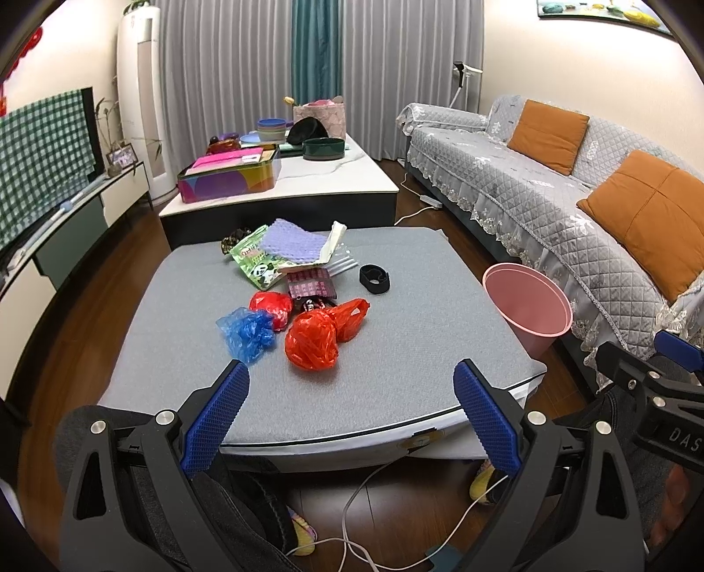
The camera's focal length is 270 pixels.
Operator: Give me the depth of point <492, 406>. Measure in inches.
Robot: 3.0 inches.
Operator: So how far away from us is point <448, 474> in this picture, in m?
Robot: 0.469 metres.
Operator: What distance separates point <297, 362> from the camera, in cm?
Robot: It's 32.5 centimetres away.
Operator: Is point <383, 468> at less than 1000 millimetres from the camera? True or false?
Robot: True.
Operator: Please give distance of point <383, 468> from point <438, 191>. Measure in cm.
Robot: Close to 141.3 centimetres.
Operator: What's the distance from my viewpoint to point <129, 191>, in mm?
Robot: It's 1209 millimetres away.
